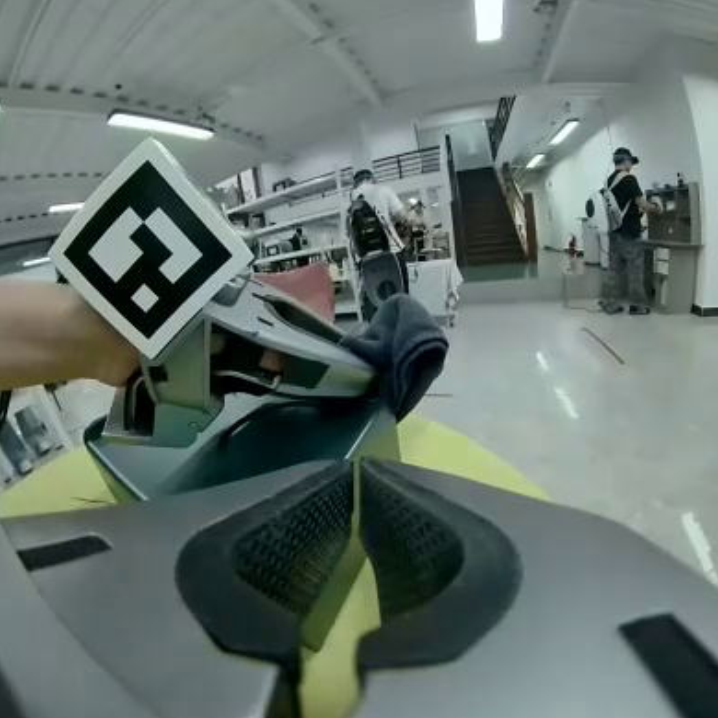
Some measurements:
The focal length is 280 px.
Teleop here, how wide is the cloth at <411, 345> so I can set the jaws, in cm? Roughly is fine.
7 centimeters
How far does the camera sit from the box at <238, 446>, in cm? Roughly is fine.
18 centimeters
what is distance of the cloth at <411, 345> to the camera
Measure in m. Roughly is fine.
0.19 meters
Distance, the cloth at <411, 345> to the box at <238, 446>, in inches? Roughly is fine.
5 inches
